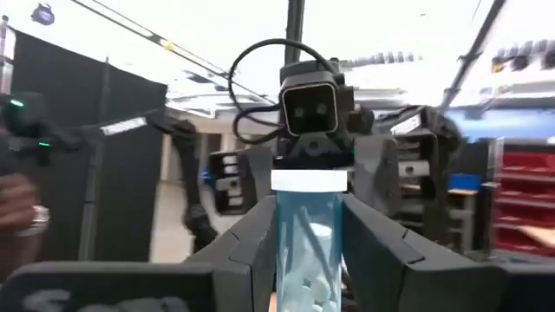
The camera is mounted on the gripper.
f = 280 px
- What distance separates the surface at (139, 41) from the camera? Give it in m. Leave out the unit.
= 2.76
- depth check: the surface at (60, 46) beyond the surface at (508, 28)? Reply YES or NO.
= NO
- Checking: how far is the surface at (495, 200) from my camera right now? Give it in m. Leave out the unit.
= 3.49
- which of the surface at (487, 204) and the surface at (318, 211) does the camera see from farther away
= surface at (487, 204)
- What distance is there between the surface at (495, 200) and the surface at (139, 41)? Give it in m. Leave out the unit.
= 4.53
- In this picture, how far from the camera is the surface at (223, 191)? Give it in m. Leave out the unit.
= 0.25
